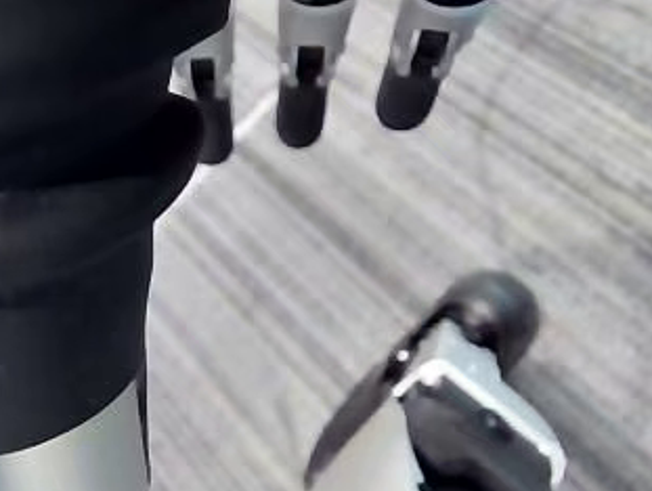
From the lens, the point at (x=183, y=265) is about 56.7 cm away.
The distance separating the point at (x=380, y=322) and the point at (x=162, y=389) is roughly 19.7 cm.
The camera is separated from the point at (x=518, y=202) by 52.6 cm.
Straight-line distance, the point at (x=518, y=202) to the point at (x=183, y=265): 28.8 cm.
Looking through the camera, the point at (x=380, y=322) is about 52.7 cm away.
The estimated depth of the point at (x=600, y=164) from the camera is 51.7 cm.
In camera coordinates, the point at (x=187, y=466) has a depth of 52.9 cm.
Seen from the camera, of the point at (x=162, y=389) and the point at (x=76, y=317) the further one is the point at (x=162, y=389).
